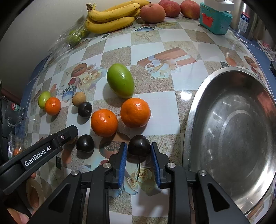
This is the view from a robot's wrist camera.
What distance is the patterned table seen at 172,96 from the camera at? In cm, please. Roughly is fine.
14
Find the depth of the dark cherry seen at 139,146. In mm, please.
117
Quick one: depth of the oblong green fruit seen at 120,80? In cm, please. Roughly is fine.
13
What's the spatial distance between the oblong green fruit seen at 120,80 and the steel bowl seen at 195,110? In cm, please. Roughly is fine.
10
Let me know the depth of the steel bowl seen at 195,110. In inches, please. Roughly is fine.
4
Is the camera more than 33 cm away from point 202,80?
no
